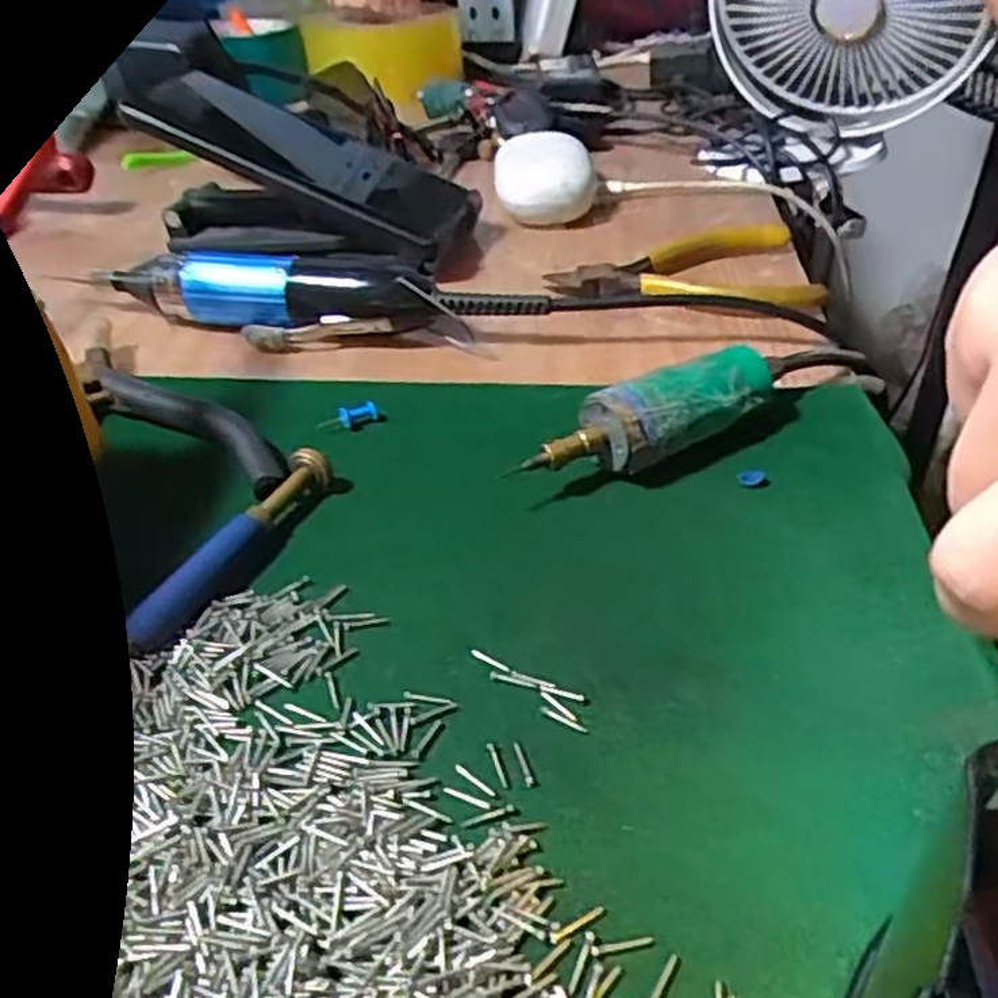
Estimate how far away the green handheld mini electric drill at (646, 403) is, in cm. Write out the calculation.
Edge pixels: (518, 467), (774, 380)
Real size parallel to the image plane ≈ 8.9 cm
Size in the image = √((774 − 518)² + (467 − 380)²) = 270 px
Focal length ≈ 890 px
Depth = focal length × real size / size in the image = 890 × 8.9 / 270 = 29.3 cm
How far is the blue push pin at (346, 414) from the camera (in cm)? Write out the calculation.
Edge pixels: (316, 427), (381, 411)
Real size parallel to the image plane ≈ 2.4 cm
Size in the image = √((381 − 316)² + (427 − 411)²) = 67 px
Depth = focal length × real size / size in the image = 890 × 2.4 / 67 = 31.9 cm
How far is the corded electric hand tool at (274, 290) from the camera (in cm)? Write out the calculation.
Edge pixels: (67, 277), (434, 290)
Real size parallel to the image plane ≈ 16.3 cm
Size in the image = √((434 − 67)² + (290 − 277)²) = 367 px
Depth = focal length × real size / size in the image = 890 × 16.3 / 367 = 39.5 cm
